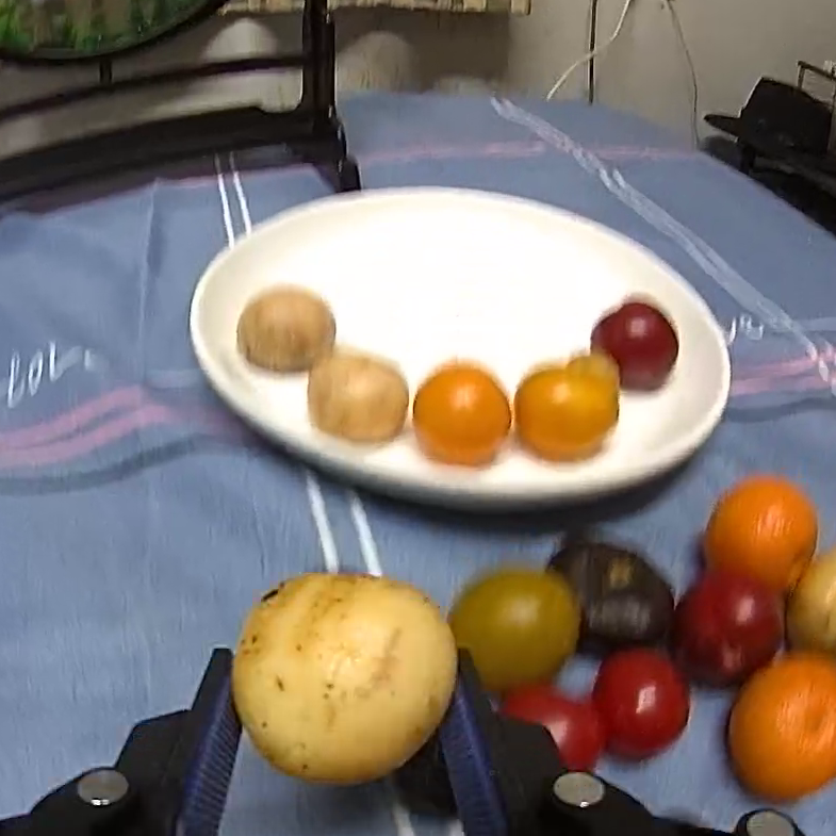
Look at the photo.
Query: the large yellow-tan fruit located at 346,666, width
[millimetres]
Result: Just about 36 millimetres.
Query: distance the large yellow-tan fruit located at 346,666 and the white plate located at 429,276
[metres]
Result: roughly 0.302 metres
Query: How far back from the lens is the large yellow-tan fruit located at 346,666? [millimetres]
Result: Its depth is about 96 millimetres.
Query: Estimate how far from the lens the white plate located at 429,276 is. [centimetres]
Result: Roughly 35.3 centimetres from the viewpoint.
